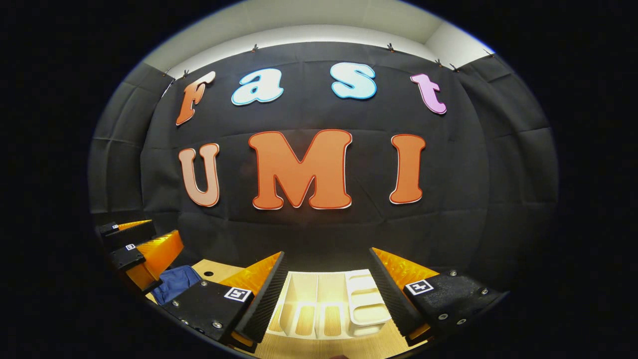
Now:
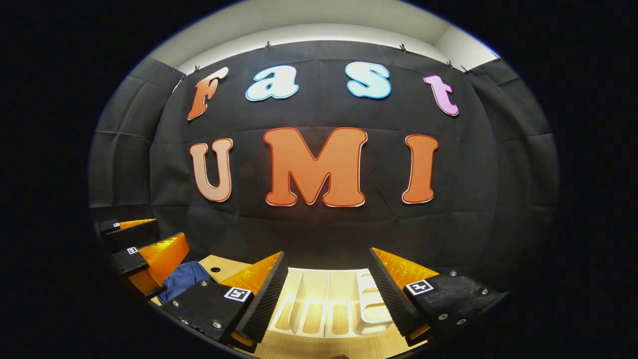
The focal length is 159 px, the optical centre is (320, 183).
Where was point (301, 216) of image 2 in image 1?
[288, 219]
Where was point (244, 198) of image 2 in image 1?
[233, 202]
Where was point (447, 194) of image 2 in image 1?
[436, 193]
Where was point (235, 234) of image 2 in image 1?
[225, 238]
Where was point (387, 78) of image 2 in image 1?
[372, 78]
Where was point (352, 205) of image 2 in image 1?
[339, 207]
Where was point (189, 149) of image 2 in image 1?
[177, 154]
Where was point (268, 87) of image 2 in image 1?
[253, 90]
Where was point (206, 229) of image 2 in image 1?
[197, 233]
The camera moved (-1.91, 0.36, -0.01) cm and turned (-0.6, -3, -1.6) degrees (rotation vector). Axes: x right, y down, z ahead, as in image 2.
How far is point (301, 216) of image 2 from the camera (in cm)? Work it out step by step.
Same point in image 1: (288, 219)
Lens distortion: small
Corrected for the turn = (288, 219) rotated by (0.6, 3, 1.6) degrees = (296, 216)
Parallax in x = 296 - 301 = -5 px, too small to triangulate
Depth by eye ≈ 54.4 cm
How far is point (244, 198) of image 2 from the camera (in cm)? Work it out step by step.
Same point in image 1: (233, 202)
Lens distortion: too large to triangulate
Depth by eye ≈ 55.1 cm
